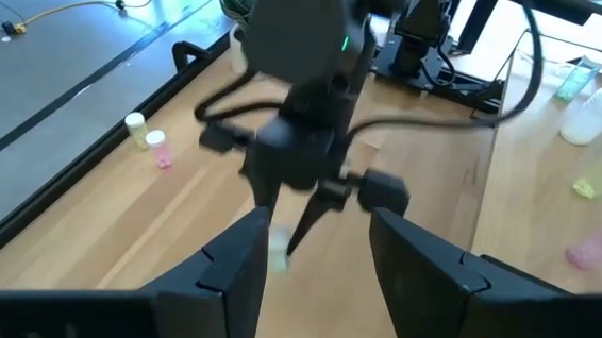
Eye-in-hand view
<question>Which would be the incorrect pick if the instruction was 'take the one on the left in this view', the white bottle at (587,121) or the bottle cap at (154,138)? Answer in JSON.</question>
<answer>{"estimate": "the white bottle"}</answer>
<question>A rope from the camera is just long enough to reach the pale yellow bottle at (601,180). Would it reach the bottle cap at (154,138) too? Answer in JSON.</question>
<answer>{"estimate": "no"}</answer>
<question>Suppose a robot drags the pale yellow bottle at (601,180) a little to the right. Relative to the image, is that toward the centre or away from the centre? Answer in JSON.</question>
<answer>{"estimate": "away from the centre"}</answer>
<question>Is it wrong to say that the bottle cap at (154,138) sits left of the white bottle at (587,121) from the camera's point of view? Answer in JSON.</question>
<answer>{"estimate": "no"}</answer>
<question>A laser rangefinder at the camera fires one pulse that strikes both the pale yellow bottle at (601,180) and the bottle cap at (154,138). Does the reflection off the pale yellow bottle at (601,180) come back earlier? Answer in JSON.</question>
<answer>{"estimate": "yes"}</answer>
